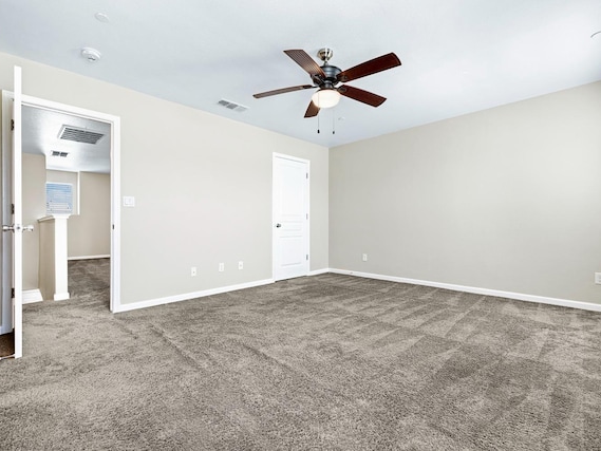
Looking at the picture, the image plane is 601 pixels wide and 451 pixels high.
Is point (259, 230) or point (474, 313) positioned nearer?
point (474, 313)

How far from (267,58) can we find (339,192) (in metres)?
3.52

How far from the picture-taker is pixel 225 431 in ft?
4.83

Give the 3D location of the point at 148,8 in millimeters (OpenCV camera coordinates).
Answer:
(-1134, -1611, 2249)

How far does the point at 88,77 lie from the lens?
10.7 feet

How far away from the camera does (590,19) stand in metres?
2.41

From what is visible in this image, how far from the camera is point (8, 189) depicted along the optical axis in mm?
2792

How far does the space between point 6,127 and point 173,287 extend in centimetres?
232

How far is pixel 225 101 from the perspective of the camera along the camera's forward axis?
3.93 metres

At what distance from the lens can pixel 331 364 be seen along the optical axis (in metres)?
2.17

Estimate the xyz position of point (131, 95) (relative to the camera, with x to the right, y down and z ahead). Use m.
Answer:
(-2.00, -1.54, 3.58)

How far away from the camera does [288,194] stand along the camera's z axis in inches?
218

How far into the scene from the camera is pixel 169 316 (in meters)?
3.28

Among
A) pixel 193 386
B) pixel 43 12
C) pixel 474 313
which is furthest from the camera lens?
pixel 474 313

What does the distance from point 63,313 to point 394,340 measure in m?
3.55

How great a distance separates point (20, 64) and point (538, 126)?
577 cm

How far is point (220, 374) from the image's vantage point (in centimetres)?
202

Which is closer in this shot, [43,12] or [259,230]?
[43,12]

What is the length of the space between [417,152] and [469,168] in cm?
84

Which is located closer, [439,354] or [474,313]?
[439,354]

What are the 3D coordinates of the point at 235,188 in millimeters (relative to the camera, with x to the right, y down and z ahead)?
(-1003, -565, 4637)

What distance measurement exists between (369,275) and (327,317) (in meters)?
2.52

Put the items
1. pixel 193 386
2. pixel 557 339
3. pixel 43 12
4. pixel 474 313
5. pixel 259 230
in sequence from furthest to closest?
pixel 259 230 > pixel 474 313 > pixel 557 339 > pixel 43 12 > pixel 193 386
